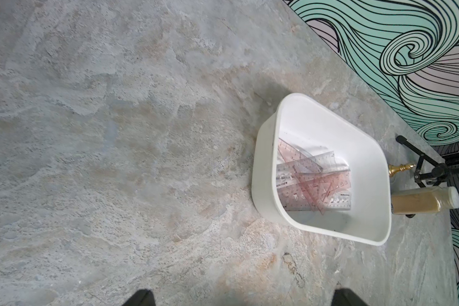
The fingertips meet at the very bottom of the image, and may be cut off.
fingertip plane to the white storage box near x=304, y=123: 10 in.
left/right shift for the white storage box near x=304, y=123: Right 4 in.
